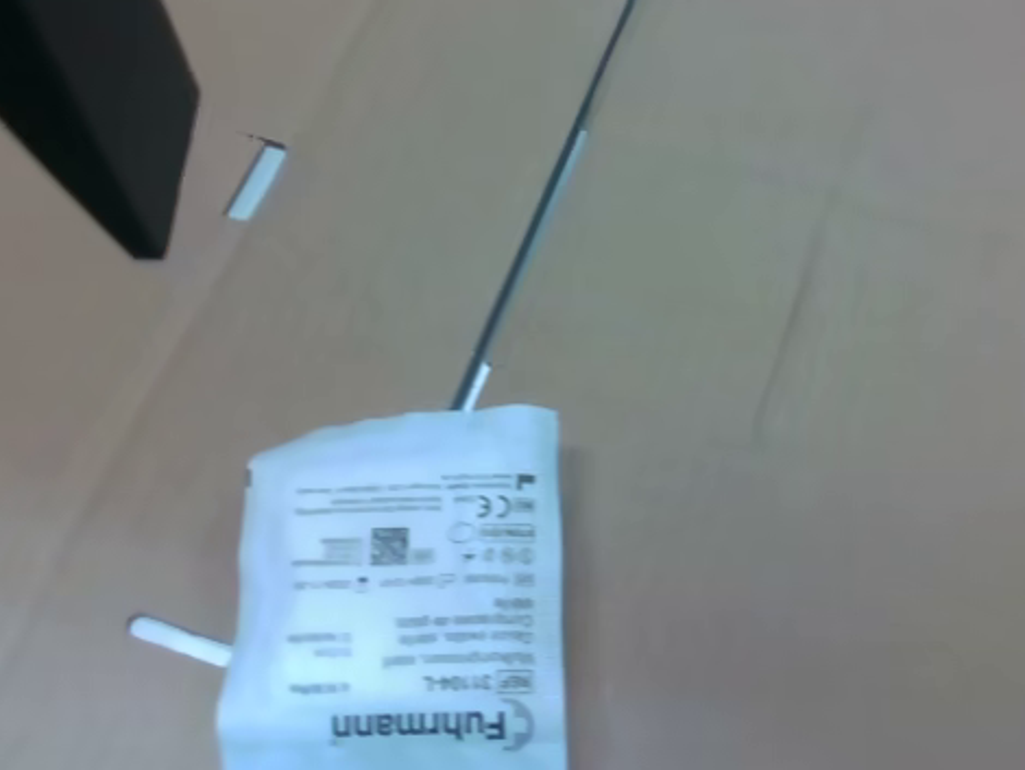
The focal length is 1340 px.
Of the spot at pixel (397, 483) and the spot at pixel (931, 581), the spot at pixel (931, 581) is lower.
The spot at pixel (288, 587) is 28 millimetres above the table.
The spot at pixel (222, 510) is 0 millimetres above the table.
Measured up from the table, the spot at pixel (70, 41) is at 241 millimetres.
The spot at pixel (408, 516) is 29 millimetres above the table.
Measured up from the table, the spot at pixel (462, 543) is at 28 millimetres.
